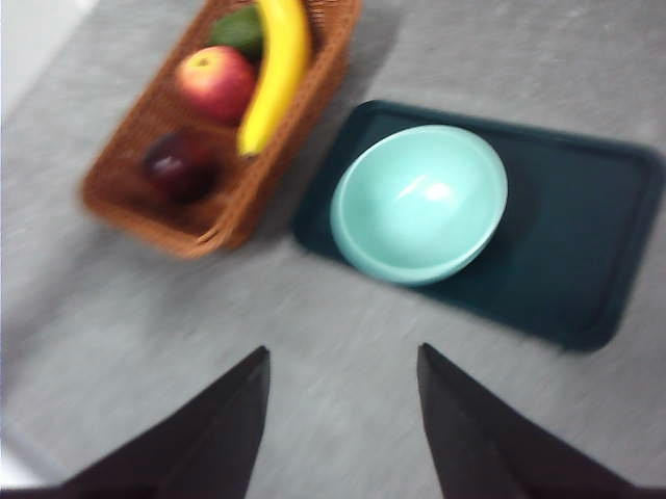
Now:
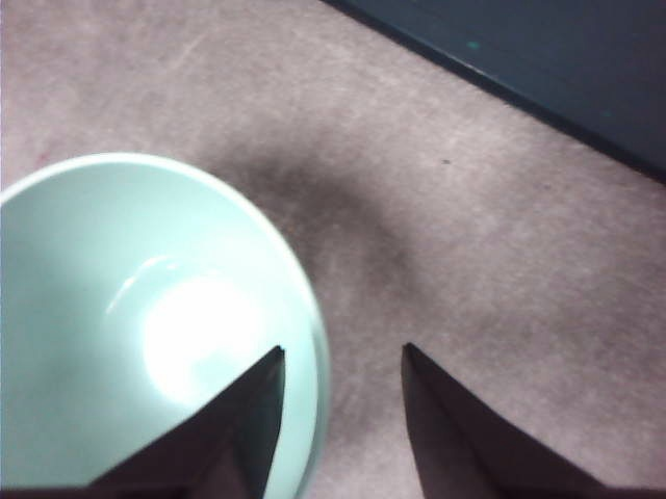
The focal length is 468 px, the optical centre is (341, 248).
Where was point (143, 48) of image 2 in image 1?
[271, 298]
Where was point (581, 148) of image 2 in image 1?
[470, 316]
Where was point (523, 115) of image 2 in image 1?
[443, 305]
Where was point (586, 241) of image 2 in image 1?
[481, 357]
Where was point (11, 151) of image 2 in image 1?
[210, 354]
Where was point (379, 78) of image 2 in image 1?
[378, 297]
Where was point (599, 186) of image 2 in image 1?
[481, 331]
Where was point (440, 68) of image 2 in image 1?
[404, 289]
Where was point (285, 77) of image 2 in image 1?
[337, 302]
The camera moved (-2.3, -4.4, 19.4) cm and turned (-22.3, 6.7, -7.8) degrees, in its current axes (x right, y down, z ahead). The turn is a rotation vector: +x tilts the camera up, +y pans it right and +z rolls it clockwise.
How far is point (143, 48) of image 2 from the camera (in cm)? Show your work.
Match in image 1: (271, 298)
Lens distortion: small
With the camera's turn undone = (271, 298) rotated by (22.3, -6.7, 7.8) degrees = (216, 96)
Parallax in x = 216 - 143 = 73 px
Pixels from centre = 216 - 341 = -125 px
Depth = (focal length × move right - pixels from centre × move ahead) / parallax = (468 × (-2.3) - (-125) × 19.4) / 73 = (-1076.4 - (-2425)) / 73 = 1348.6 / 73 = 18.5 cm
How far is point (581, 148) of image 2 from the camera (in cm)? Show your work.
Match in image 1: (470, 316)
Lens distortion: small
With the camera's turn undone = (470, 316) rotated by (22.3, -6.7, 7.8) degrees = (416, 145)
Parallax in x = 416 - 581 = -165 px
Pixels from centre = 416 - 341 = 75 px
Depth = (focal length × move right - pixels from centre × move ahead) / parallax = (468 × (-2.3) - 75 × 19.4) / (-165) = (-1076.4 - 1455) / (-165) = -2531.4 / (-165) = 15.3 cm
